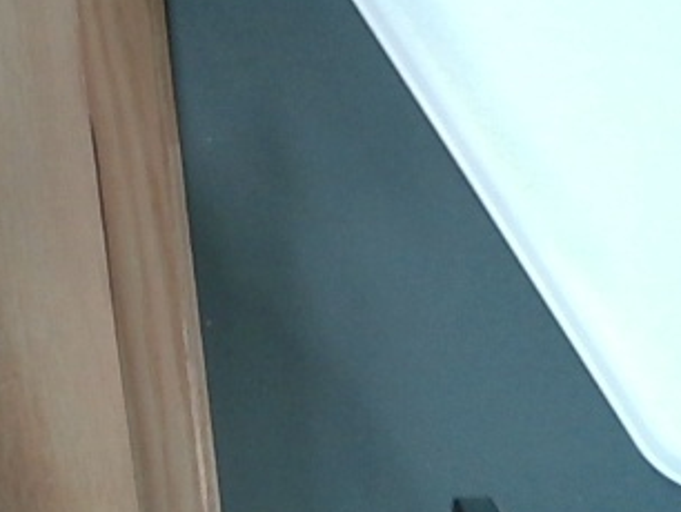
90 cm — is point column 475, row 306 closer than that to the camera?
yes
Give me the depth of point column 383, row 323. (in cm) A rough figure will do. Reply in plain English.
The range from the camera to point column 383, row 323 is 39 cm.
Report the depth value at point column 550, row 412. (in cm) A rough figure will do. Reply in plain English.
The camera's distance to point column 550, row 412 comes out to 37 cm.
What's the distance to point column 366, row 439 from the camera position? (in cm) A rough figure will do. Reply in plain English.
In camera coordinates, point column 366, row 439 has a depth of 40 cm.
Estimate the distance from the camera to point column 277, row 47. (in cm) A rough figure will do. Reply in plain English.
The distance between the lens and point column 277, row 47 is 38 cm.
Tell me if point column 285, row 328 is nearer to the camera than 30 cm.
no
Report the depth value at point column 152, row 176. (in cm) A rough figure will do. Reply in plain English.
In this image, the depth of point column 152, row 176 is roughly 38 cm.
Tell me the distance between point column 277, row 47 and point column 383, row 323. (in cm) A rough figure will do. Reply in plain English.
As the crow flies, point column 277, row 47 to point column 383, row 323 is 13 cm.
